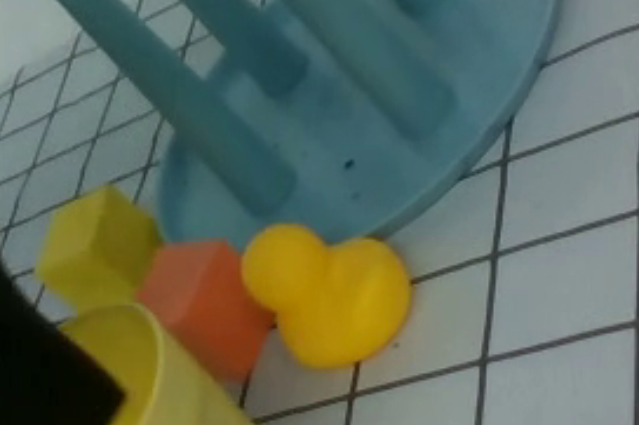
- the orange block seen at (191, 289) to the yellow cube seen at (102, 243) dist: 2.5 inches.
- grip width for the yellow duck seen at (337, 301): 1.4 inches.
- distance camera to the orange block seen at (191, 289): 15.8 inches.
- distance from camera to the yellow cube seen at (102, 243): 18.0 inches.
